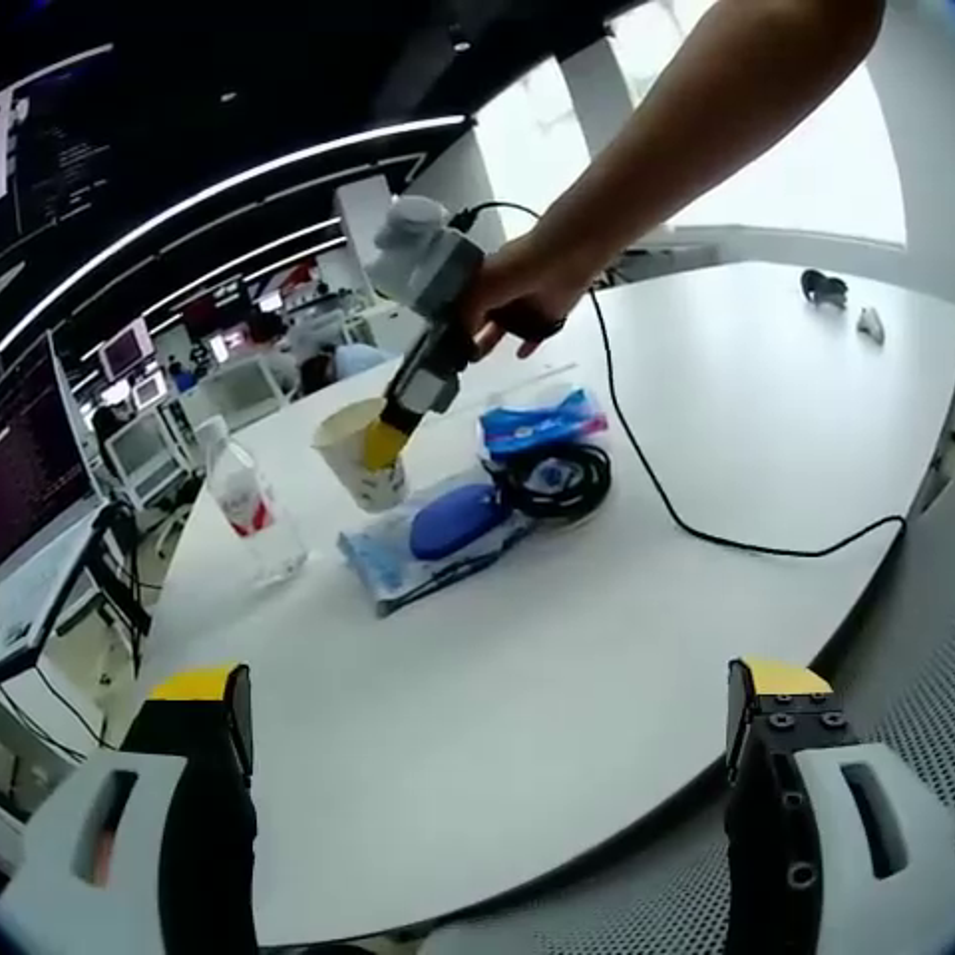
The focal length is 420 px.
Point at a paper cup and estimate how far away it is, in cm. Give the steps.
Location: (341, 436)
Endpoints: (343, 408), (375, 513)
Apparent span = √((375 − 343)² + (513 − 408)²) = 110 px
Physical span ≈ 9.5 cm
Depth = focal length × physical span / apparent span = 420 × 9.5 / 110 = 36.3 cm
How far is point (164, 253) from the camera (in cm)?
366.4
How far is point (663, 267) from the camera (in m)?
2.248
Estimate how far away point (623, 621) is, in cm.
25.7
